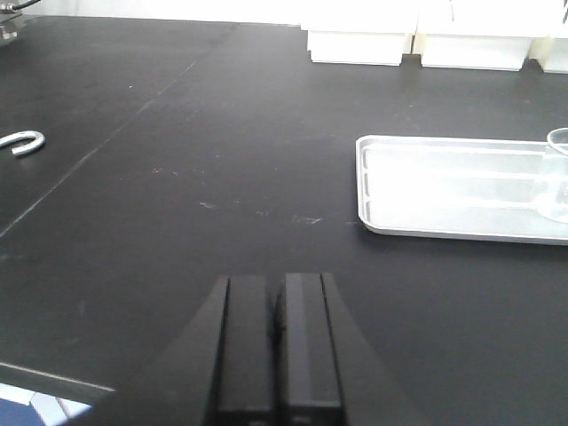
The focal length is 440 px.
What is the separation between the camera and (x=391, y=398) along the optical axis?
0.230 ft

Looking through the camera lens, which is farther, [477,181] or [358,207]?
[477,181]

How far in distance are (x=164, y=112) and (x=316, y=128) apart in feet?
0.653

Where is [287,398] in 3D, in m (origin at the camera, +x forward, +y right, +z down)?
(0.074, 0.002, 0.034)

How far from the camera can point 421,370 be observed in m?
0.257

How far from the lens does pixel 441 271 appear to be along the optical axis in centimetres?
31.9

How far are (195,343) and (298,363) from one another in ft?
0.065

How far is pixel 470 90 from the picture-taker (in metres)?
0.589

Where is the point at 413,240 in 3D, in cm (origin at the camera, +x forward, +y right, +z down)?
(34.8, 11.0, 3.7)

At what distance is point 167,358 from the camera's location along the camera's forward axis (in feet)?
0.260

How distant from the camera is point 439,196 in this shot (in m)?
0.391

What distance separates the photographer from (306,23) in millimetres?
617

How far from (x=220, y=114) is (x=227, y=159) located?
0.375ft

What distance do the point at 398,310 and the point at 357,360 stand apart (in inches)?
8.94

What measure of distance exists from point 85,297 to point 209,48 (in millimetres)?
584

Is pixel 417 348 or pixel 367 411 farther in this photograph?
pixel 417 348

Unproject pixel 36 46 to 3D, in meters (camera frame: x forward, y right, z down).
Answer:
(0.830, -0.446, -0.277)

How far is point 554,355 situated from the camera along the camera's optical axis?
26.1 centimetres

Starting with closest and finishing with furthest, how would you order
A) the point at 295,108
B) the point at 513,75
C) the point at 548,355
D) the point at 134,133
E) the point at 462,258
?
the point at 548,355 < the point at 462,258 < the point at 134,133 < the point at 295,108 < the point at 513,75

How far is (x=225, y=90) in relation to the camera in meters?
0.617

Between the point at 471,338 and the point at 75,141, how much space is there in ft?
1.453

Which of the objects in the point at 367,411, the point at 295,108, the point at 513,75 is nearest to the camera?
the point at 367,411

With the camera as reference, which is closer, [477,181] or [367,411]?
[367,411]
